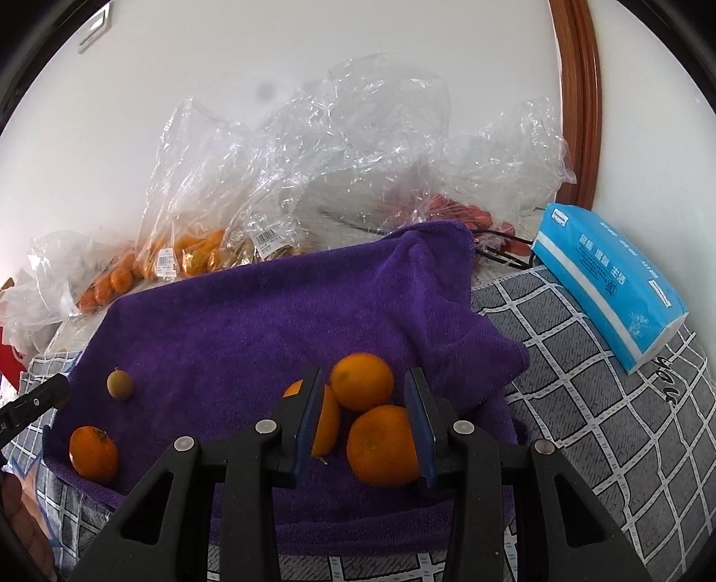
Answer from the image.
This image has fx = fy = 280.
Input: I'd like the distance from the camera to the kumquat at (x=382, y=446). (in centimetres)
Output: 10.6cm
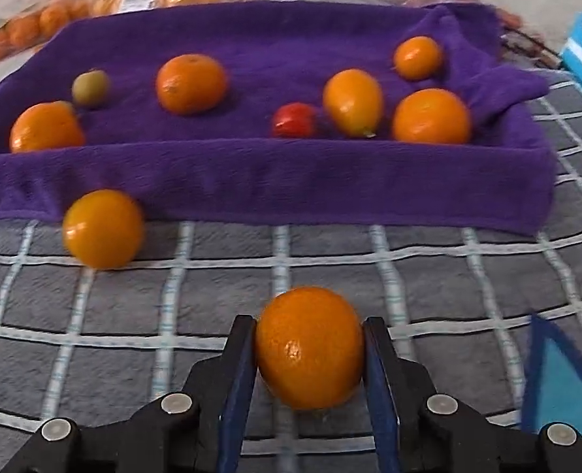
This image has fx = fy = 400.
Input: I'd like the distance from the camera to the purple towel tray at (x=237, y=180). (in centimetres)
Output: 16.3cm
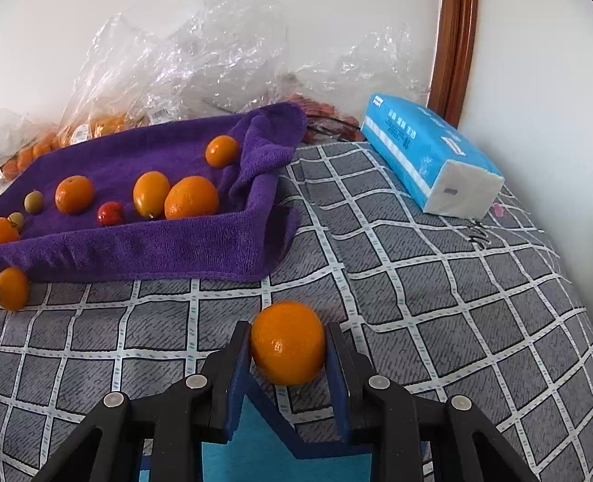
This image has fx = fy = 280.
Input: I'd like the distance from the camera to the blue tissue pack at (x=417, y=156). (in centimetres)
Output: 21.3cm
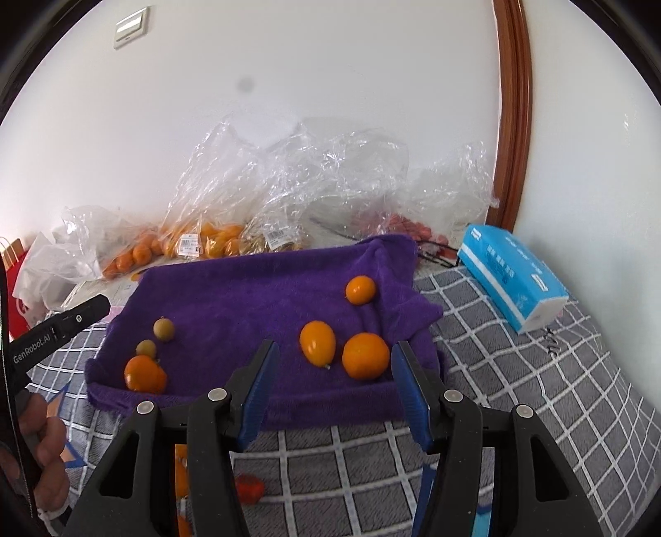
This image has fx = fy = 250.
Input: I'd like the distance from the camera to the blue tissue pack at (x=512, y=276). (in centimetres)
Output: 24.0cm
